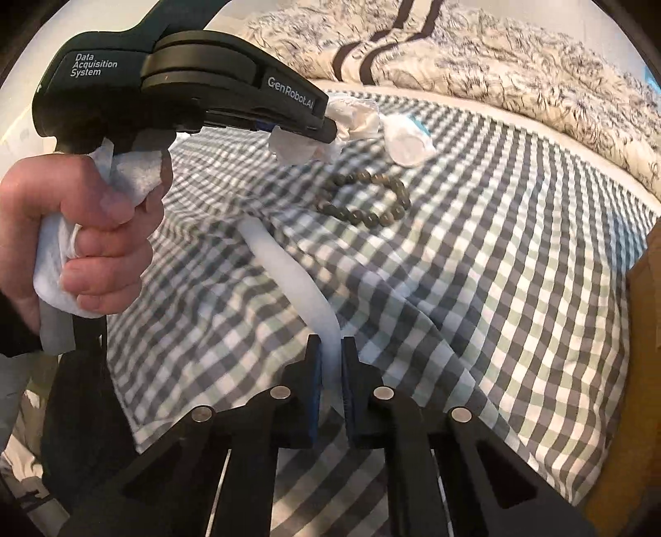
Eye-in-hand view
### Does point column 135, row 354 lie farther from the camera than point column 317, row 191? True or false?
False

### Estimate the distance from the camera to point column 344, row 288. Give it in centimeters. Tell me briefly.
Maybe 16.1 centimeters.

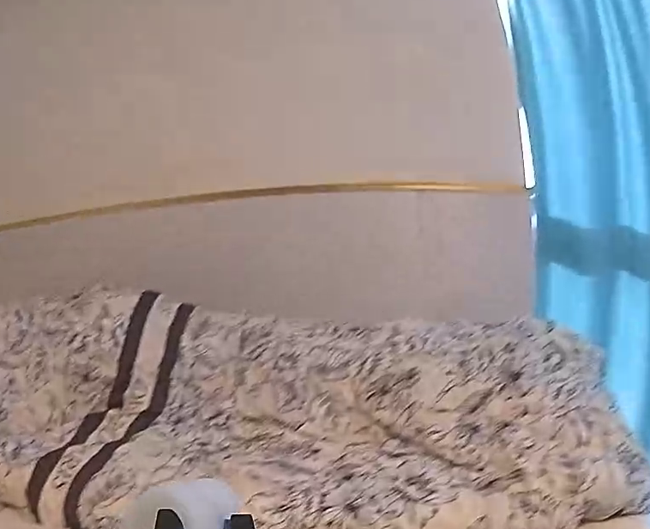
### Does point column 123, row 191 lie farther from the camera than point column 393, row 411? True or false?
True

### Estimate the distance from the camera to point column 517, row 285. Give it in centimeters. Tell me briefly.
Maybe 145.0 centimeters.

